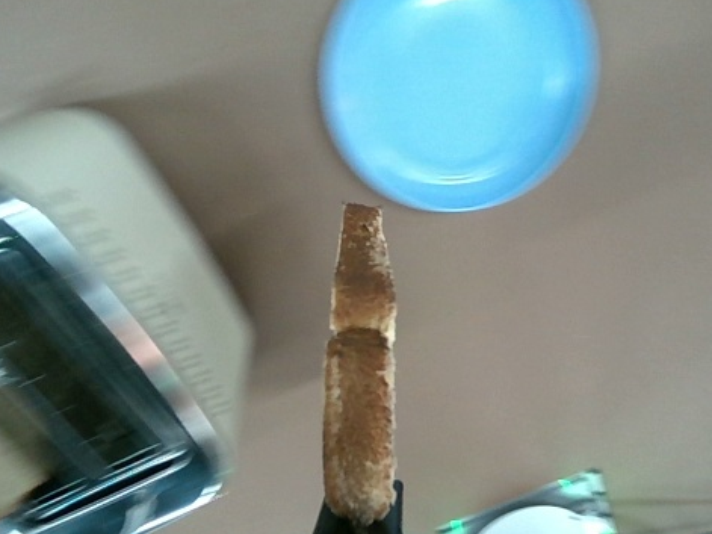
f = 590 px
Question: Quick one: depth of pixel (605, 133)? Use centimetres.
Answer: 48.1cm

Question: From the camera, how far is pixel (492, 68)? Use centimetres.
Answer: 44.6cm

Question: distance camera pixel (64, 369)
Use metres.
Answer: 0.332m

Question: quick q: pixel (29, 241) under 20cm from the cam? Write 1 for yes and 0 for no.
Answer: 0

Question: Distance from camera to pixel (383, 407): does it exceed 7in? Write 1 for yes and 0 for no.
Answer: 0

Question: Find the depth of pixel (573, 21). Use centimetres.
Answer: 42.9cm

